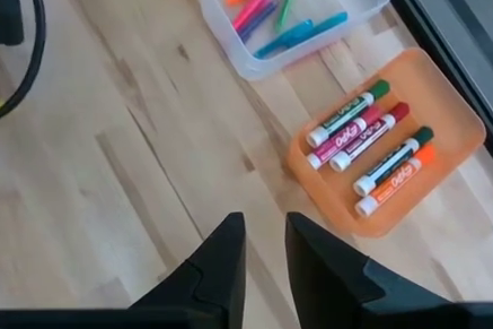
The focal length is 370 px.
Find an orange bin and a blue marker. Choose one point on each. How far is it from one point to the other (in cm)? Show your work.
Orange bin: pixel (421, 87), depth ~ 42.0 cm
Blue marker: pixel (302, 26), depth ~ 43.9 cm
Offset in the image plane ~ 15.3 cm
Depth offset = 43.9 - 42.0 = 1.9 cm
Distance = sqrt(offset in the image plane**2 + depth offset**2) = sqrt(15.3**2 + 1.9**2) = 15.4 cm
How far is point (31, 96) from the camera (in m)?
0.376
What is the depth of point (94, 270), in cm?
35.4
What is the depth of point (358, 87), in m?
0.427
